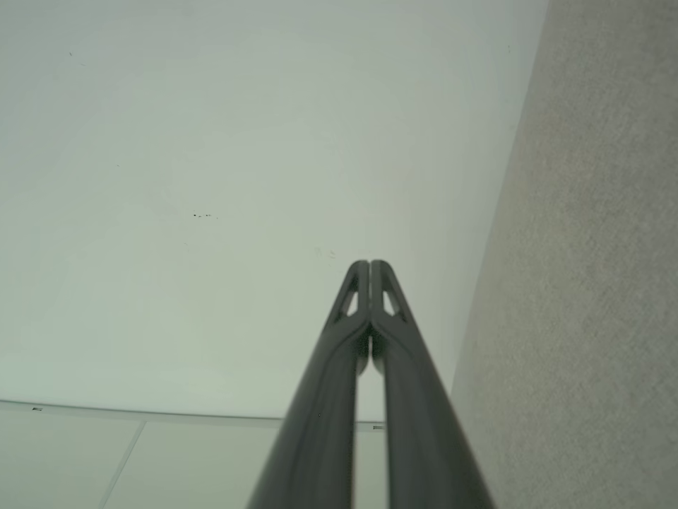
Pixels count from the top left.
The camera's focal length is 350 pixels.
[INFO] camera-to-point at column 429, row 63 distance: 0.490 meters
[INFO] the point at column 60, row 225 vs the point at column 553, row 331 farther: The point at column 60, row 225
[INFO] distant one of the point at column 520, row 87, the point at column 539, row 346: The point at column 520, row 87
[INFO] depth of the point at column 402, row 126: 0.541 meters
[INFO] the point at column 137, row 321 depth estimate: 0.754 meters
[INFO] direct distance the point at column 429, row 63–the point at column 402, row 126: 0.097 meters
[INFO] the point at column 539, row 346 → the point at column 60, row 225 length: 0.776 meters
